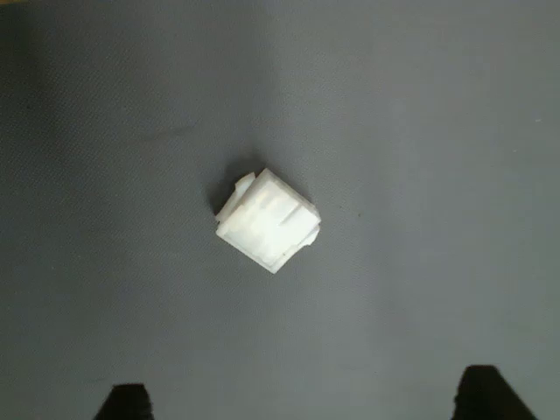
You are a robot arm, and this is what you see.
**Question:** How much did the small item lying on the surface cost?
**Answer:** Can't tell from the photo.

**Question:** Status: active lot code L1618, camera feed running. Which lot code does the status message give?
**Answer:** The lot code is L1618.

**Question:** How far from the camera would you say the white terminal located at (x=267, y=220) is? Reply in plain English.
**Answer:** Around 167 millimeters.

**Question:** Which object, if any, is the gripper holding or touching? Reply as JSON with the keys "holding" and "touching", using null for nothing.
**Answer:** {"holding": null, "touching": null}

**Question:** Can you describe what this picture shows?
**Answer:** A small white plastic piece, resembling a connector housing, lies on a plain grey surface, with two dark gripper fingertips at the bottom edge.

